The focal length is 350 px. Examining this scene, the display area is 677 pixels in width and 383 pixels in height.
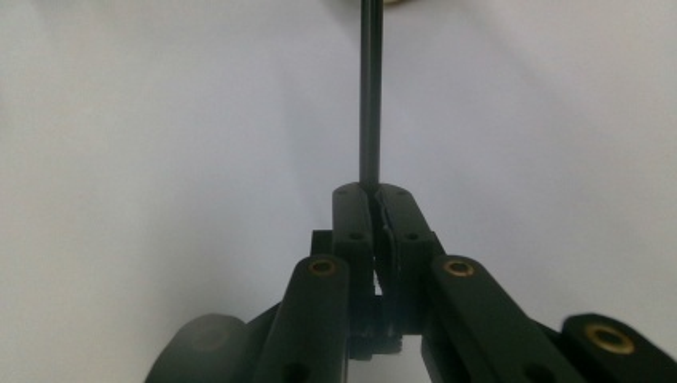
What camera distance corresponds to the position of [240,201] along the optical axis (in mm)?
187

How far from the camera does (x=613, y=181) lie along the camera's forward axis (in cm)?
17.8

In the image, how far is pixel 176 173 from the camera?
195 mm

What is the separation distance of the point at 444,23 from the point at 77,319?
10.45 inches

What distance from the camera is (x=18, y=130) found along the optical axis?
21.1 cm

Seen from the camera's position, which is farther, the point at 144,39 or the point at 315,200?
the point at 144,39

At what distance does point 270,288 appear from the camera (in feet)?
0.562

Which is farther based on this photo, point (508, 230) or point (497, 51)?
point (497, 51)

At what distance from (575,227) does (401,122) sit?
0.104m

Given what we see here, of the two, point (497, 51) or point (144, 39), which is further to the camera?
point (144, 39)

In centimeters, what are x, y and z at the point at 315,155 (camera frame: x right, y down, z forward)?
(-1.3, -2.0, 19.4)

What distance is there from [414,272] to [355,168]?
4.78 inches

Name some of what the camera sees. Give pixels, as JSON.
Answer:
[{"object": "stick", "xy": [371, 94]}]

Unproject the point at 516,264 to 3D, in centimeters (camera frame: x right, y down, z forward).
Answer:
(8.7, 3.6, 16.8)

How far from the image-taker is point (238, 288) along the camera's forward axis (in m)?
0.172

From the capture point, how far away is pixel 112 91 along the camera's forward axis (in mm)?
217

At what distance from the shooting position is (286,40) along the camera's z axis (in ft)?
0.726

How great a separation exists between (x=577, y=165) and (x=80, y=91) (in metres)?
0.296
